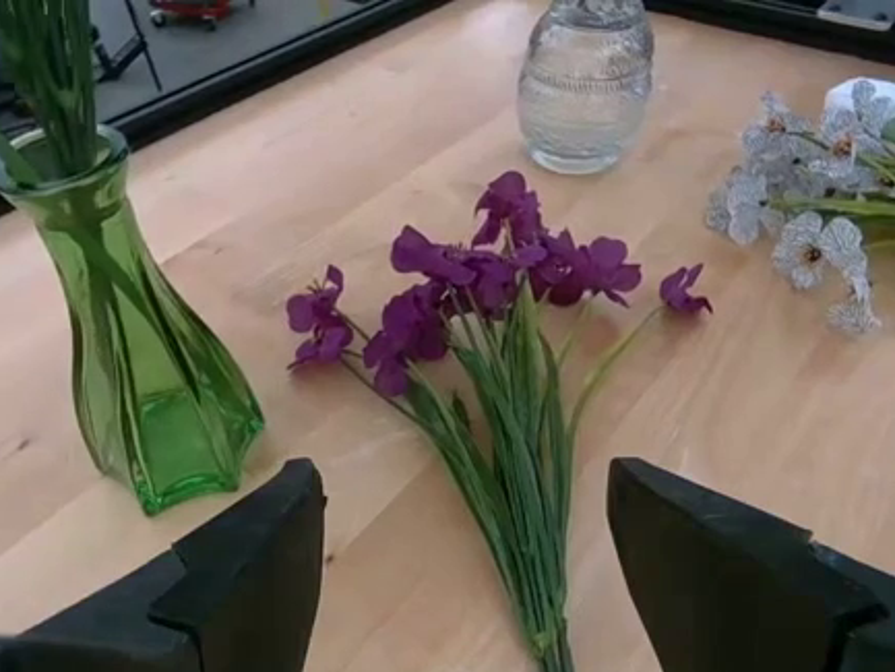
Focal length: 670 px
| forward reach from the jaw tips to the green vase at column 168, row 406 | 12 centimeters. |
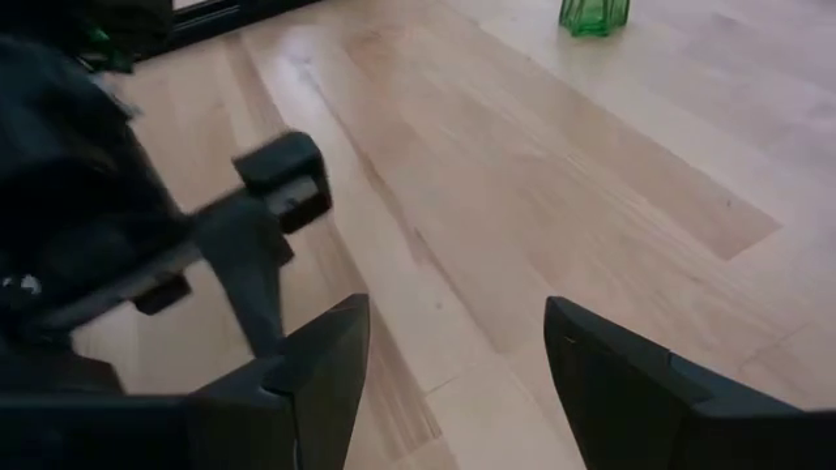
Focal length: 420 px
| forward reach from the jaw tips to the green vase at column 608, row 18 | 36 centimeters. |
